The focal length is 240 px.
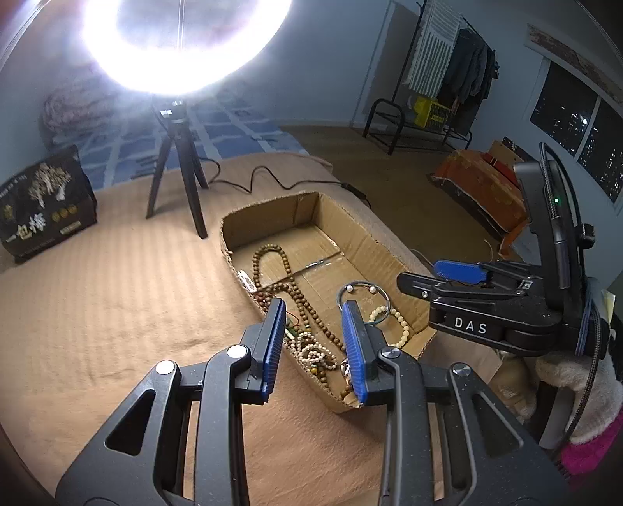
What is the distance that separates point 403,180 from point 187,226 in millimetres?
1367

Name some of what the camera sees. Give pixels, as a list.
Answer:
- bangle [364,283]

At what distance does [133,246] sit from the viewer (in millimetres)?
292

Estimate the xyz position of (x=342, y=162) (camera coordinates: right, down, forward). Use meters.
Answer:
(0.178, -0.498, 1.380)

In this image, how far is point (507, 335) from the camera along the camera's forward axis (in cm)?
8.6

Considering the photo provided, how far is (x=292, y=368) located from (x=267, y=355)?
18.1cm

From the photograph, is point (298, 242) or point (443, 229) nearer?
point (298, 242)

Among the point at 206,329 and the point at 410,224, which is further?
the point at 410,224

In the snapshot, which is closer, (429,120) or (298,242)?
(298,242)

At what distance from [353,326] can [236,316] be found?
0.673 ft

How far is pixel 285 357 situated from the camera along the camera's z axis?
0.242 meters

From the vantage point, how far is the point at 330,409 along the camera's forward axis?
0.684 ft

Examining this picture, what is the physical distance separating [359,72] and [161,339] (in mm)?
2124

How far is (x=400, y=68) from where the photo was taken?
65.73 inches

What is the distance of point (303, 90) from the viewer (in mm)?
1525

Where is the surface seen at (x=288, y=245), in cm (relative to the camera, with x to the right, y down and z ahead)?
(-3.5, -0.1, 35.0)

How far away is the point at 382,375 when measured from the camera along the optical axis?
0.071 m

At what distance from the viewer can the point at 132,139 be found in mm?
555
